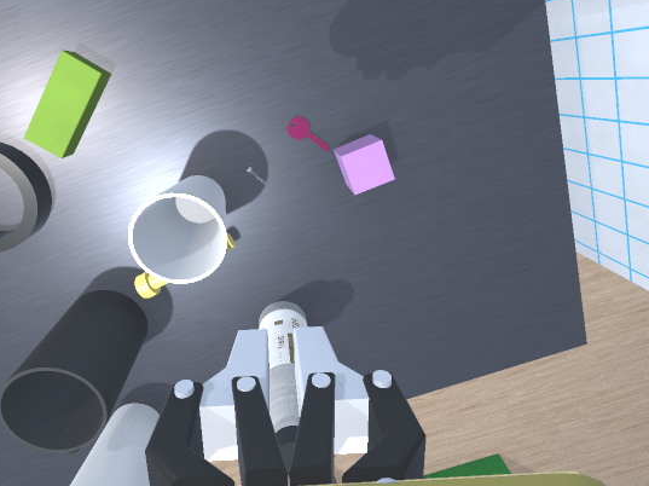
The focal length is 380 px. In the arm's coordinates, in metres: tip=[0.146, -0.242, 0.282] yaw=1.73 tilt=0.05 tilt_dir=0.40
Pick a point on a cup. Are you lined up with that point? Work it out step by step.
Cup: at (181, 231)
Going straight down, the gripper lands at: (269, 172)
Error right in the image ~ -0.081 m
Error up in the image ~ -0.046 m
Image right, in the arm's axes = (cos(yaw), sin(yaw)) = (cos(1.73), sin(1.73)) = (-0.159, 0.987)
Image up, in the arm's axes = (-sin(yaw), cos(yaw)) = (-0.987, -0.159)
Move = error right * image right + error up * image up = -0.081 * (-0.159, 0.987) + (-0.046) * (-0.987, -0.159) = (0.058, -0.073) m
New position = tip + move = (0.146, -0.242) + (0.058, -0.073) = (0.204, -0.315) m
Length of the move = sqrt(0.058**2 + (-0.073)**2) = 0.093 m
Lined up (within 0.02 m)? 0.093 >= 0.02, so no
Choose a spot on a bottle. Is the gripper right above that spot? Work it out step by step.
Bottle: at (283, 371)
Going straight down, the gripper lands at: (269, 172)
Error right in the image ~ 0.005 m
Error up in the image ~ -0.140 m
Image right, in the arm's axes = (cos(yaw), sin(yaw)) = (cos(1.73), sin(1.73)) = (-0.159, 0.987)
Image up, in the arm's axes = (-sin(yaw), cos(yaw)) = (-0.987, -0.159)
Move = error right * image right + error up * image up = 0.005 * (-0.159, 0.987) + (-0.140) * (-0.987, -0.159) = (0.137, 0.027) m
New position = tip + move = (0.146, -0.242) + (0.137, 0.027) = (0.283, -0.215) m
Length of the move = sqrt(0.137**2 + 0.027**2) = 0.140 m
Lined up (within 0.02 m)? 0.140 >= 0.02, so no
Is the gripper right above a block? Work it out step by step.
Block: at (67, 104)
Going straight down, the gripper lands at: (269, 172)
Error right in the image ~ -0.165 m
Error up in the image ~ 0.069 m
Image right, in the arm's axes = (cos(yaw), sin(yaw)) = (cos(1.73), sin(1.73)) = (-0.159, 0.987)
Image up, in the arm's axes = (-sin(yaw), cos(yaw)) = (-0.987, -0.159)
Move = error right * image right + error up * image up = -0.165 * (-0.159, 0.987) + 0.069 * (-0.987, -0.159) = (-0.042, -0.174) m
New position = tip + move = (0.146, -0.242) + (-0.042, -0.174) = (0.104, -0.416) m
Length of the move = sqrt((-0.042)**2 + (-0.174)**2) = 0.179 m
Lined up (within 0.02 m)? 0.179 >= 0.02, so no
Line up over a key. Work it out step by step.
Key: at (303, 132)
Going straight down, the gripper lands at: (269, 172)
Error right in the image ~ 0.033 m
Error up in the image ~ 0.037 m
Image right, in the arm's axes = (cos(yaw), sin(yaw)) = (cos(1.73), sin(1.73)) = (-0.159, 0.987)
Image up, in the arm's axes = (-sin(yaw), cos(yaw)) = (-0.987, -0.159)
Move = error right * image right + error up * image up = 0.033 * (-0.159, 0.987) + 0.037 * (-0.987, -0.159) = (-0.042, 0.027) m
New position = tip + move = (0.146, -0.242) + (-0.042, 0.027) = (0.104, -0.215) m
Length of the move = sqrt((-0.042)**2 + 0.027**2) = 0.050 m
Lined up before the move (within 0.02 m)? 0.050 >= 0.02, so no
